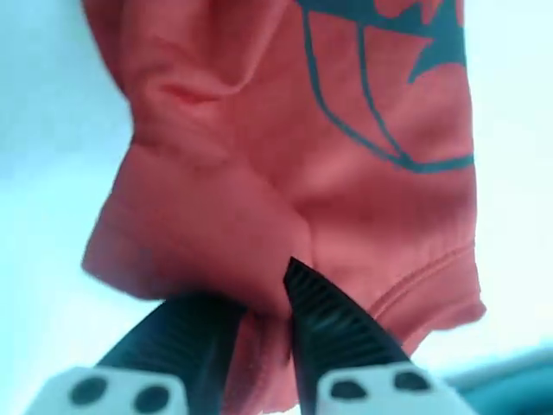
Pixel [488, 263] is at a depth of 19.2 cm.
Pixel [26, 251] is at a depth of 15.2 cm.
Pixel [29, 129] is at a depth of 14.1 cm.
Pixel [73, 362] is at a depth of 16.8 cm.
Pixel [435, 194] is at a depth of 16.4 cm.
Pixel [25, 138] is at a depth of 14.1 cm.
